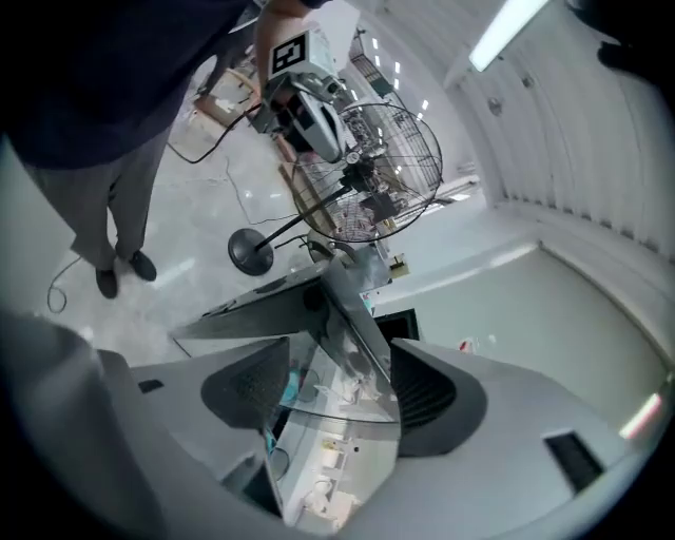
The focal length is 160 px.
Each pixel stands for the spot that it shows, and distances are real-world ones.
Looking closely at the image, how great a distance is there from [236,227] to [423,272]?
6.129 feet

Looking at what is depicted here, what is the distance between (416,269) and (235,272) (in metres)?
1.80

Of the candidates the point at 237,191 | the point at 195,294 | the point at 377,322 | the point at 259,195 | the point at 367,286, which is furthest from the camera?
the point at 367,286

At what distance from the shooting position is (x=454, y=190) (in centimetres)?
513.0

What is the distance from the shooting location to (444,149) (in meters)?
4.94

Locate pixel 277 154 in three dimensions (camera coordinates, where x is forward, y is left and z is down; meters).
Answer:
(2.121, 0.976, -1.716)

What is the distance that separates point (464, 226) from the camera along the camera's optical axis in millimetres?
2000

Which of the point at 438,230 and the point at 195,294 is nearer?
the point at 195,294

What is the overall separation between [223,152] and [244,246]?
1085mm

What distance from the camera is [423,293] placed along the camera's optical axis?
1.65m

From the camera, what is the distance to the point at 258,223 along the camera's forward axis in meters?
1.41

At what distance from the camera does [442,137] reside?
473.2cm

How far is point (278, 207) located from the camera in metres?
1.75

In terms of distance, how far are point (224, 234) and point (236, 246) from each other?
0.444 ft

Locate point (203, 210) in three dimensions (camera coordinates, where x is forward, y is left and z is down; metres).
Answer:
(0.930, 1.011, -0.396)

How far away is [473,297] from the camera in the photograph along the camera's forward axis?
47.48 inches

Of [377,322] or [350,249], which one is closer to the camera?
[377,322]

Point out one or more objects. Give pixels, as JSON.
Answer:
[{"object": "door", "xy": [348, 328]}]
